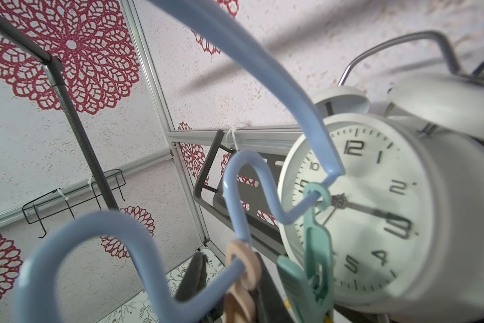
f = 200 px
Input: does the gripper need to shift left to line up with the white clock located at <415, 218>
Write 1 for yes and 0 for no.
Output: 0
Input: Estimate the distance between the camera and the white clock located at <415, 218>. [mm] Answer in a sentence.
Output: The estimated depth of the white clock located at <415, 218> from the camera is 84 mm.
